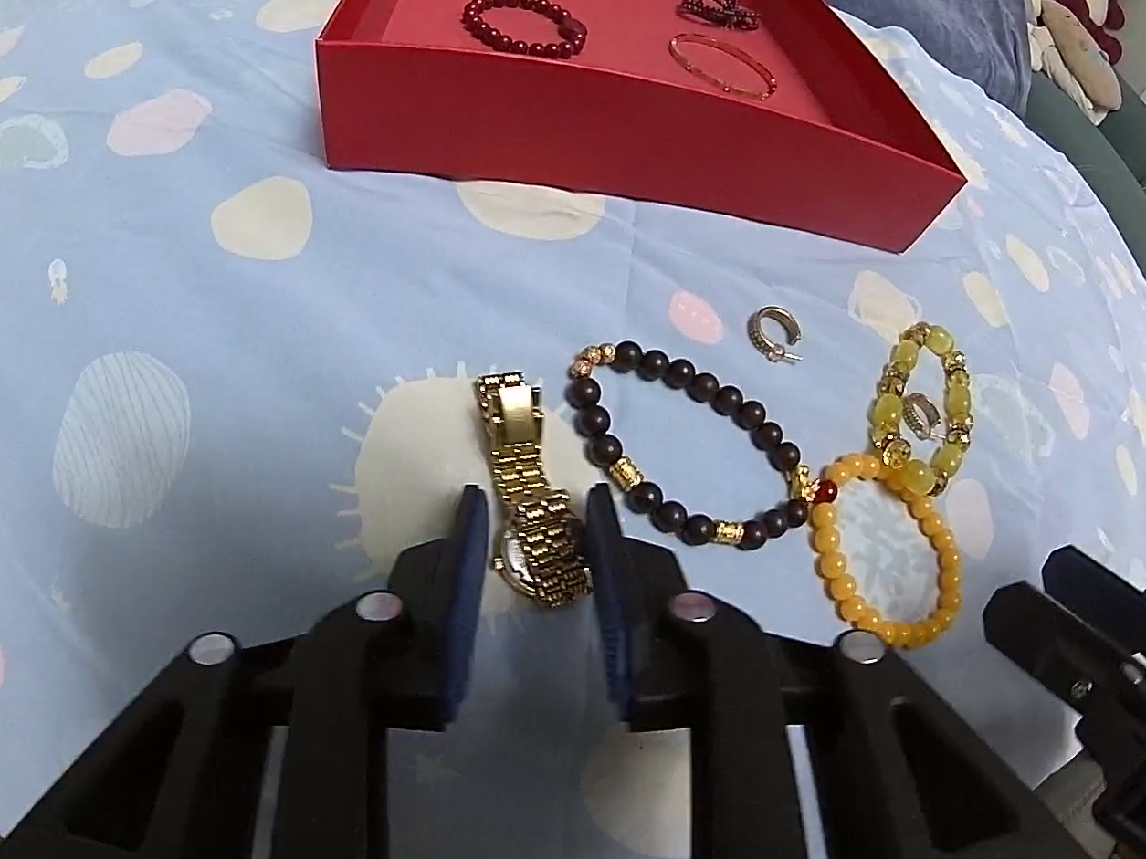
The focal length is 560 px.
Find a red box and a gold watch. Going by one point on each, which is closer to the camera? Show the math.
Red box: at (625, 125), depth ≈ 15.9 cm
Gold watch: at (528, 491), depth ≈ 12.8 cm
Compare the depths: 12.8 < 15.9
Answer: gold watch
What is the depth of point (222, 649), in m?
0.064
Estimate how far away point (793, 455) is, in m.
0.144
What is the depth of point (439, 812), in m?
0.089
